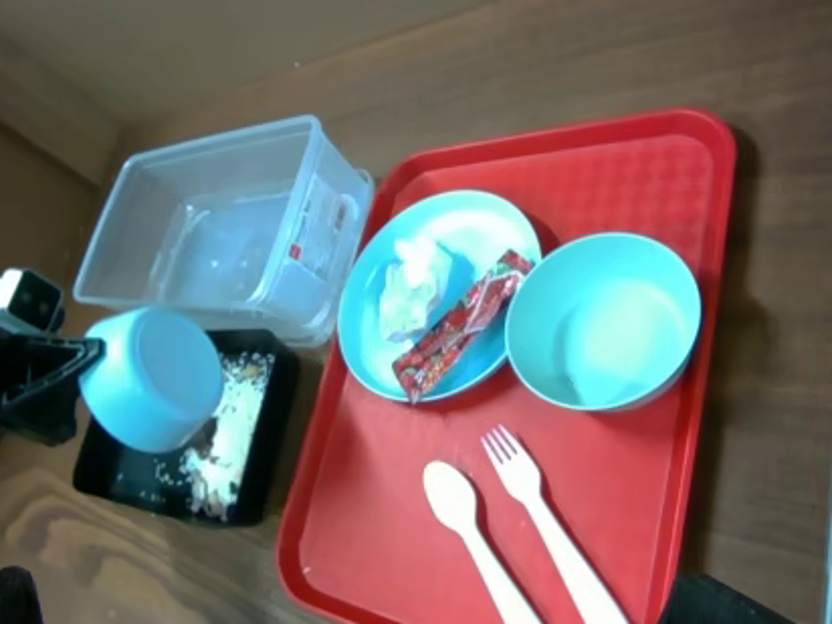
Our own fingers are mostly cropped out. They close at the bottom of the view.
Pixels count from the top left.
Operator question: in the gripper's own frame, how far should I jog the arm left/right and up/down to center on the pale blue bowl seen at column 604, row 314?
17.2 centimetres right, 8.6 centimetres down
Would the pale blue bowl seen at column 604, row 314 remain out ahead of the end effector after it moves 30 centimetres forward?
yes
